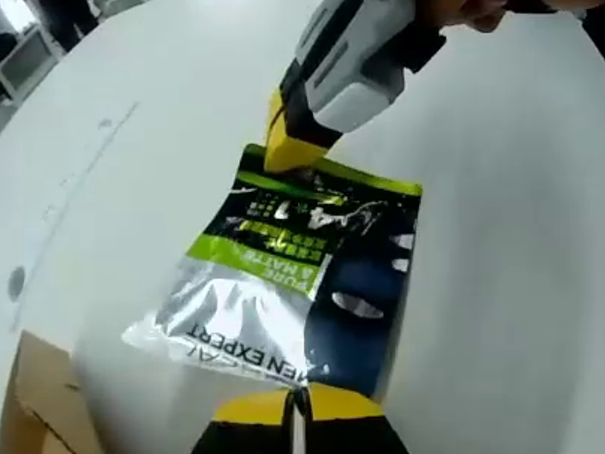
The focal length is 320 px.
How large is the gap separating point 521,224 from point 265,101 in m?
0.220

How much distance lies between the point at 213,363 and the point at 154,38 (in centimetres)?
51.5

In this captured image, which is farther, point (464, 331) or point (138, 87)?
point (138, 87)

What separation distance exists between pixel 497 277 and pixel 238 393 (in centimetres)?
15.7

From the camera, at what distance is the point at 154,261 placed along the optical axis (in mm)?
202

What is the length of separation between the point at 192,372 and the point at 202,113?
220mm

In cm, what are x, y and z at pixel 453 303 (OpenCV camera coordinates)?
(8.1, 4.0, 15.2)

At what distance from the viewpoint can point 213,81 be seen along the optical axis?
11.61 inches

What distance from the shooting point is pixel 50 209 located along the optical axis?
0.876 feet

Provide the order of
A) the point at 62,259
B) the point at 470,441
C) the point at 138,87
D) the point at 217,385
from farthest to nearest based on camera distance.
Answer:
the point at 138,87, the point at 62,259, the point at 217,385, the point at 470,441

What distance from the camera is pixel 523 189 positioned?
17.4 centimetres

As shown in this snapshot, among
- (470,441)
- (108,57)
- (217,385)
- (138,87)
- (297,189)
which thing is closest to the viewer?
(470,441)

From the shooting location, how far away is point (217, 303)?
16.7cm

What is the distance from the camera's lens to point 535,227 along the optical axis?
160 mm

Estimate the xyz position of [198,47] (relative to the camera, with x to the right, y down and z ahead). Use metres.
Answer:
(-0.134, -0.238, 0.351)

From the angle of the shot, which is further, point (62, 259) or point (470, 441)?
point (62, 259)

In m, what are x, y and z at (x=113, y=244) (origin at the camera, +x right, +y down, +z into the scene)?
(-0.150, 0.012, 0.219)

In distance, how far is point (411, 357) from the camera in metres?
0.144

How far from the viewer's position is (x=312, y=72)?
0.484ft

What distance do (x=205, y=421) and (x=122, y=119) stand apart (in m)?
0.323

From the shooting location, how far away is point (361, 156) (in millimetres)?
209

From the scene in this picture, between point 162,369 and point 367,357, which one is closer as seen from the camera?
point 367,357

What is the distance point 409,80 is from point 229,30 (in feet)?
0.848
